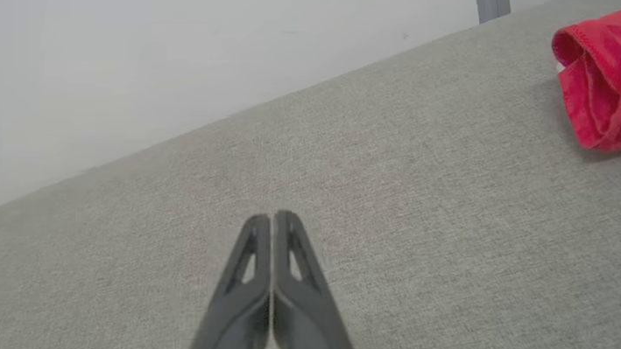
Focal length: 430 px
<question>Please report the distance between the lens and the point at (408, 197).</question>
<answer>267 mm.</answer>
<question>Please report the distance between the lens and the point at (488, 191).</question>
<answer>254 mm.</answer>
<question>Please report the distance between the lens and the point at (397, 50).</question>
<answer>650 mm.</answer>
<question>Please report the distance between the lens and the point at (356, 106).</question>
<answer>377 mm.</answer>
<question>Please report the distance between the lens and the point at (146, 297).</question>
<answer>267 mm.</answer>
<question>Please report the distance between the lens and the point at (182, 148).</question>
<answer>427 mm.</answer>
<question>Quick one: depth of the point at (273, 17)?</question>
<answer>601 mm.</answer>
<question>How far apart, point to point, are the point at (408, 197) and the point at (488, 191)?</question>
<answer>43 mm.</answer>
